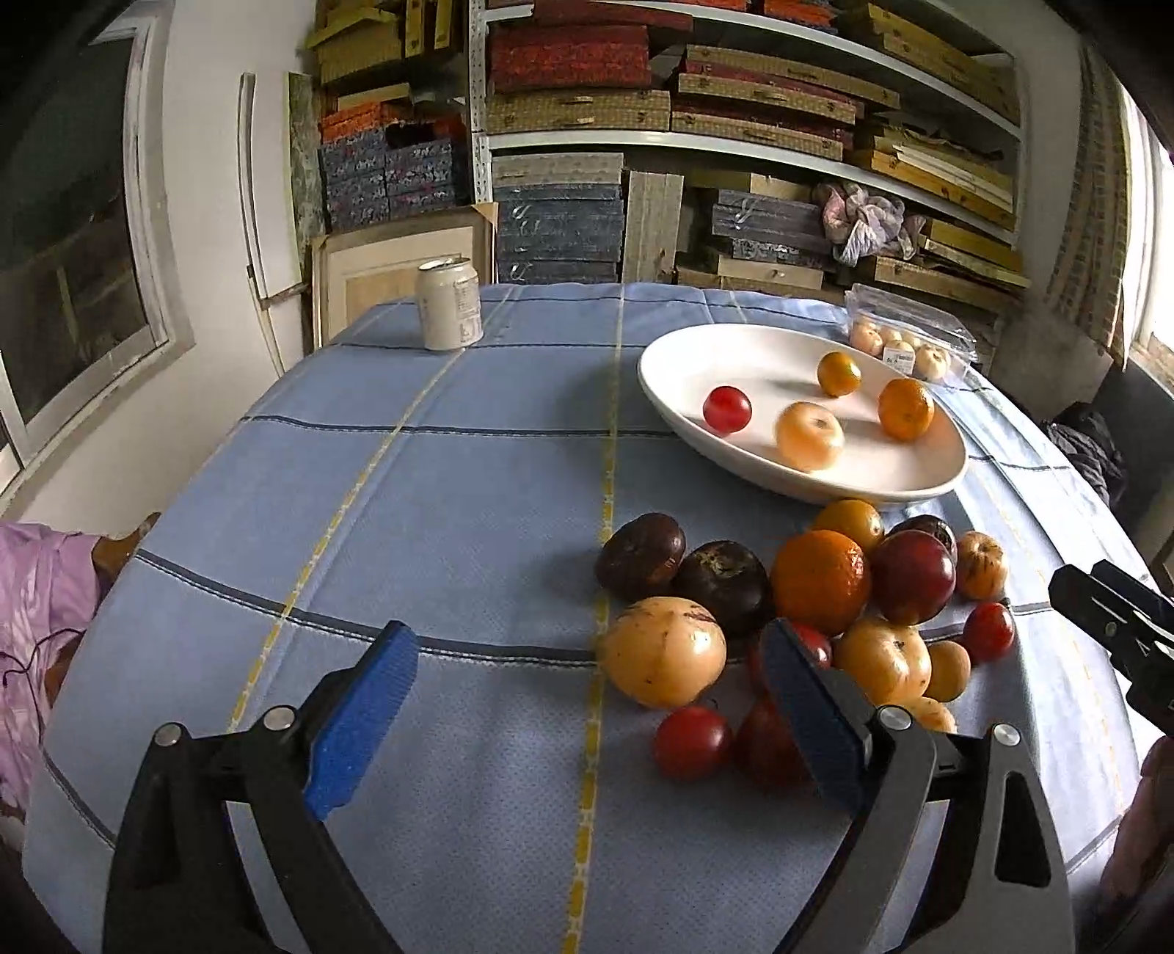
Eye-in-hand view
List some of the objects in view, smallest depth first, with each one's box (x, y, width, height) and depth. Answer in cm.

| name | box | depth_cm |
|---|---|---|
| red cherry tomato | [652, 705, 82, 77] | 12.9 |
| yellow onion | [598, 597, 128, 112] | 14.5 |
| red cherry tomato | [747, 623, 84, 73] | 15.0 |
| dark brown chestnut | [886, 514, 72, 53] | 17.1 |
| dark brown chestnut | [672, 540, 103, 100] | 18.5 |
| dark brown chestnut | [594, 512, 92, 90] | 18.6 |
| red cherry tomato | [702, 385, 50, 50] | 27.2 |
| white oval plate | [639, 324, 328, 182] | 37.8 |
| white beverage can | [416, 256, 67, 95] | 39.0 |
| clear plastic container | [845, 283, 133, 100] | 42.8 |
| crumpled plastic bag | [814, 183, 111, 84] | 96.4 |
| wooden picture frame | [312, 203, 185, 147] | 117.3 |

